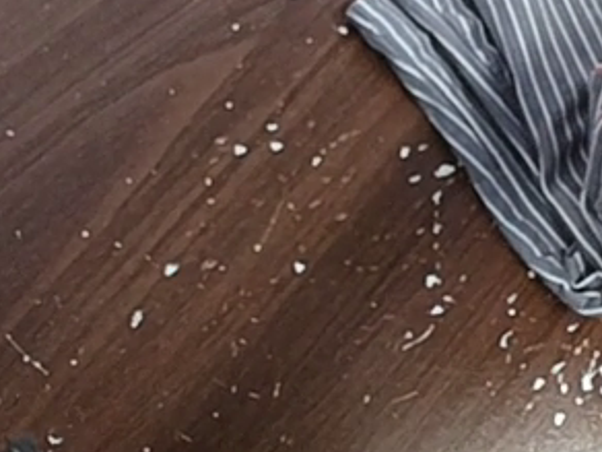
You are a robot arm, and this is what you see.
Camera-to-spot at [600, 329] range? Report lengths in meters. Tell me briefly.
That's 0.216 meters.
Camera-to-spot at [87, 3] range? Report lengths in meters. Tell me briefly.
That's 0.249 meters.
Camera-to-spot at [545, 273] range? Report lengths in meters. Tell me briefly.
That's 0.217 meters.
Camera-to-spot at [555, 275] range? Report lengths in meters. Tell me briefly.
That's 0.216 meters.
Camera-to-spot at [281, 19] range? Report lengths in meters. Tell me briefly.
That's 0.252 meters.
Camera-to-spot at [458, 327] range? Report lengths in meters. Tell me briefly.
That's 0.214 meters.
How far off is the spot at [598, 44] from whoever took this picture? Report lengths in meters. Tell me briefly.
It's roughly 0.227 meters from the lens.
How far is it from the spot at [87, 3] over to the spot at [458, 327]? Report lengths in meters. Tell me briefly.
Around 0.179 meters.
